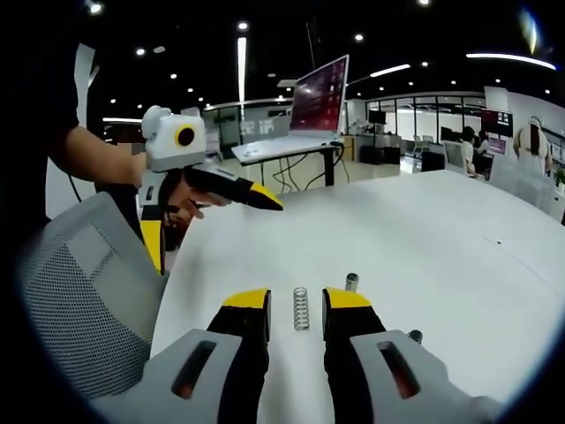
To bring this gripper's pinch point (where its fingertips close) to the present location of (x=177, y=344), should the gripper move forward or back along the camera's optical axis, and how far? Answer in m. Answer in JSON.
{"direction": "back", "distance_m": 0.081}

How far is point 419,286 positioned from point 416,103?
610.2 centimetres

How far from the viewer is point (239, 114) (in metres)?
4.959

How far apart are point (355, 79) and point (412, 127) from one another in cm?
220.1

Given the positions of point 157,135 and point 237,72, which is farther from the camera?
point 237,72

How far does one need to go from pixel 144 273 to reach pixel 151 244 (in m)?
0.145

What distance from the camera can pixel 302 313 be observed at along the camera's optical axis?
180 mm

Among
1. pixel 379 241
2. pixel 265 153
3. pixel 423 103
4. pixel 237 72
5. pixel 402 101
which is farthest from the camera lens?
pixel 402 101

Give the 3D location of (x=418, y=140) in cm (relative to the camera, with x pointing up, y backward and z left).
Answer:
(195.8, -422.6, -370.3)

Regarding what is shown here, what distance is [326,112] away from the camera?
0.461 m

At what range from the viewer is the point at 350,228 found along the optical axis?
13.64 inches

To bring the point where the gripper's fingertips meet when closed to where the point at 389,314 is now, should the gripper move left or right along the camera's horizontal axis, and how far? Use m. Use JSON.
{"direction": "right", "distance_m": 0.106}

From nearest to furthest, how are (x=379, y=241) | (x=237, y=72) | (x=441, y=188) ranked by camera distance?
(x=379, y=241) < (x=441, y=188) < (x=237, y=72)

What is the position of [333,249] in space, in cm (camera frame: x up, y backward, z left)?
(-6.7, -28.9, -7.0)

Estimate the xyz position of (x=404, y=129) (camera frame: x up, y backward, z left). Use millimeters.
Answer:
(2382, -4551, -3493)

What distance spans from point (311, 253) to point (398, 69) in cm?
484.4

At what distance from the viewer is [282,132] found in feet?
16.652

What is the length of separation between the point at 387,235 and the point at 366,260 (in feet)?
0.282

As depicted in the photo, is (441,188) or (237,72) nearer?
(441,188)

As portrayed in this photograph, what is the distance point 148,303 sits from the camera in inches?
6.94

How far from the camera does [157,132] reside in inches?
6.28

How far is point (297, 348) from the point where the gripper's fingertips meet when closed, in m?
0.074

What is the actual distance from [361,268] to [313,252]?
0.266 ft

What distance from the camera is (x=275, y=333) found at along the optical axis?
0.160 meters

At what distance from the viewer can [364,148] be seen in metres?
4.505

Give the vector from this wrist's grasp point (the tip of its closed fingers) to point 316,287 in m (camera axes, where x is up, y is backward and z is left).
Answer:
(-0.038, -0.093, -0.030)
